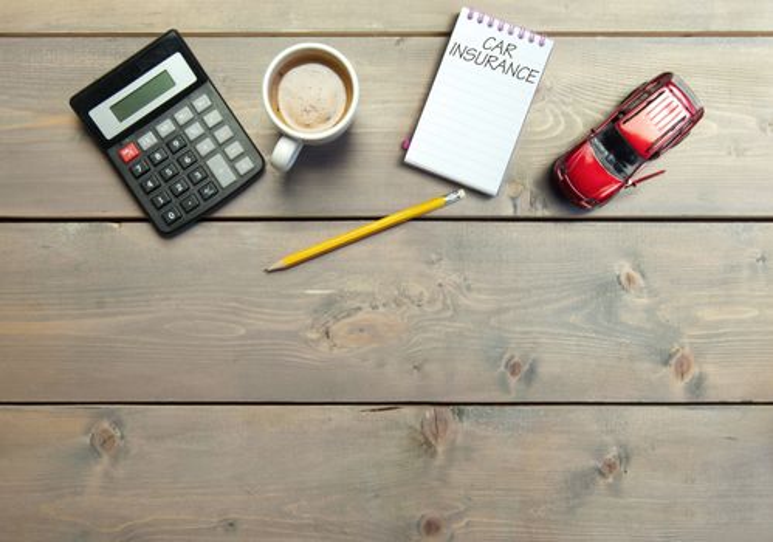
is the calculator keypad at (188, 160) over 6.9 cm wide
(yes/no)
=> yes
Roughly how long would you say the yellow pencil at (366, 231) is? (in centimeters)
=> 18.4 cm
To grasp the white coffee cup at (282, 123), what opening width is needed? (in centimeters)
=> 7.8 cm
